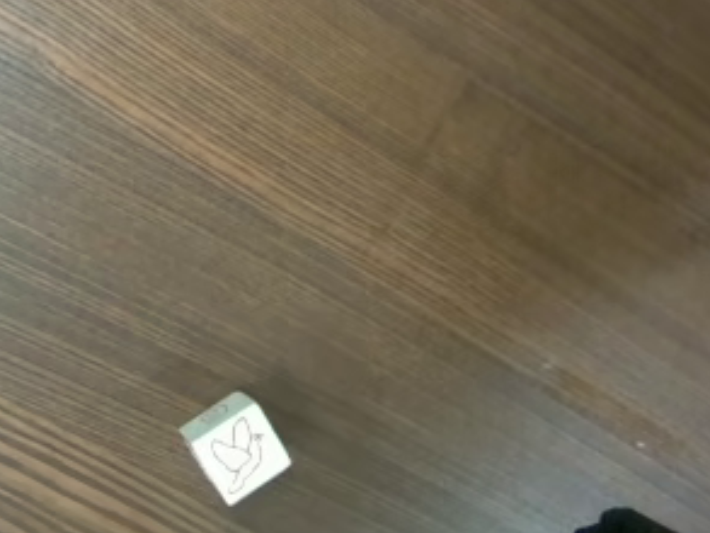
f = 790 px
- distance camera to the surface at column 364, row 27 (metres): 0.349
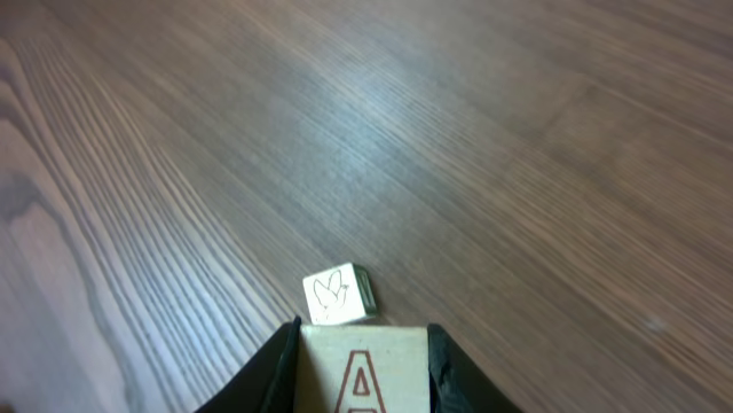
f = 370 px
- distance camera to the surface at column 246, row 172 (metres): 0.270
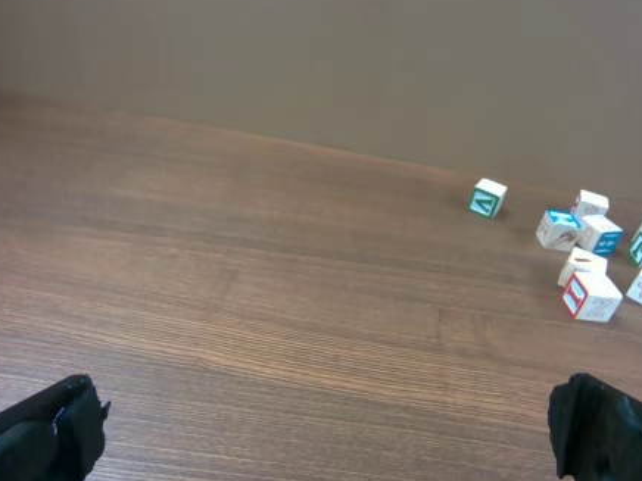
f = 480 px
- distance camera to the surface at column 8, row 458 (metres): 0.071
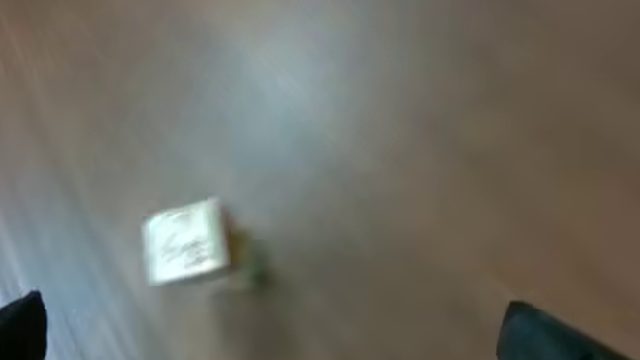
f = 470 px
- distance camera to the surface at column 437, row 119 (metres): 0.284
